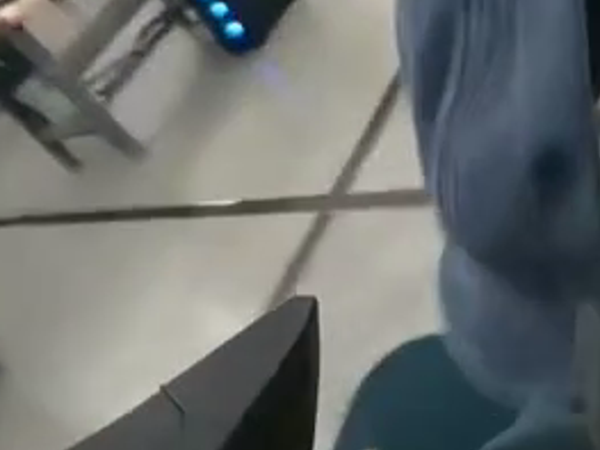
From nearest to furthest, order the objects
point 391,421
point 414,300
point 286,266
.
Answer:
point 391,421, point 414,300, point 286,266

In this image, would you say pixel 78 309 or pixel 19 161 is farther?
pixel 19 161

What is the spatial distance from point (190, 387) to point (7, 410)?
9.604 ft

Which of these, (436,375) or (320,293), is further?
(320,293)

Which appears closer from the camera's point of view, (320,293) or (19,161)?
(320,293)

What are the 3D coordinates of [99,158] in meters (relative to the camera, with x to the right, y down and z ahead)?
(-1.009, -0.340, 3.920)

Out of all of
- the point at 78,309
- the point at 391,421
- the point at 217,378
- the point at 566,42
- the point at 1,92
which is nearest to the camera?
the point at 217,378

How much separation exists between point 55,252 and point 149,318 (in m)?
1.02

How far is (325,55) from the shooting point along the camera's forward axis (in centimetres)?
325.1

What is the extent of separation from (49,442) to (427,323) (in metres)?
1.36

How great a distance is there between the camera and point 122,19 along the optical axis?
365.4 centimetres

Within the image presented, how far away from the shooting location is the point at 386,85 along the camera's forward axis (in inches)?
108.37

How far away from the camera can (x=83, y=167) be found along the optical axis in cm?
396.5

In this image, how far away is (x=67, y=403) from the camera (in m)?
2.55

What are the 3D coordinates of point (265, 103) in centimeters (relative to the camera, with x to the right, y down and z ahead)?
(-13.9, -52.5, 324.1)

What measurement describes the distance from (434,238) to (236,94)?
5.770 feet

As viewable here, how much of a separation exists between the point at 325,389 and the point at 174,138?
1.99 metres

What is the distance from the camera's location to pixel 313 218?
8.022 feet

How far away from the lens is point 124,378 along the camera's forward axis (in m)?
2.46

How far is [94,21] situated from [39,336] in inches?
59.53

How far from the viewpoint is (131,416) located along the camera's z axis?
7.1cm

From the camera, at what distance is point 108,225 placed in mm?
3328

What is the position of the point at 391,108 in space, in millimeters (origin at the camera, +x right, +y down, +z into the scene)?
(332, -417, 2627)
